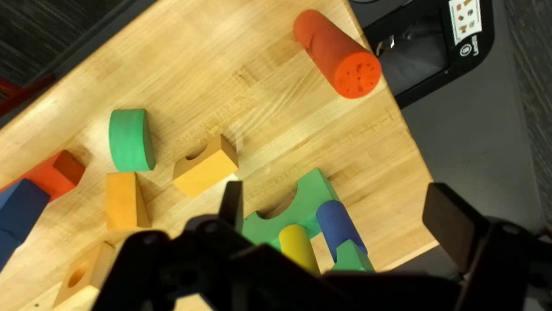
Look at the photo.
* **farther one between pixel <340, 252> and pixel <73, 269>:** Pixel <73, 269>.
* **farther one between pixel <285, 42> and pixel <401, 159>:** Pixel <401, 159>.
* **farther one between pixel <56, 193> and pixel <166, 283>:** Pixel <56, 193>.
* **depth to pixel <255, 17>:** 357 mm.
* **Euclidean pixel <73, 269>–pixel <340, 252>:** 396 mm.
